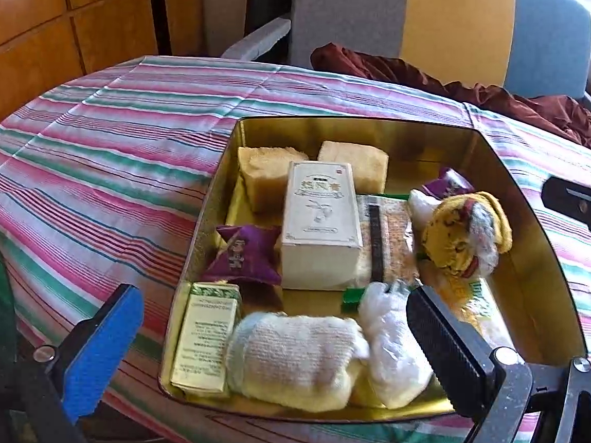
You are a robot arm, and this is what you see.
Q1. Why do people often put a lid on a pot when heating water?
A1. A lid keeps the heat in, so the water boils sooner.

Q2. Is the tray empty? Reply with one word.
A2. No

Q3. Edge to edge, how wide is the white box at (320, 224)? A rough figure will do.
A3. 5 cm

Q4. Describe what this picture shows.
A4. A gold tray holding boxes, small packets and rolled cloths sits on a striped tablecloth, with gripper fingers visible at the edges.

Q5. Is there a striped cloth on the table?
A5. Yes, there is.

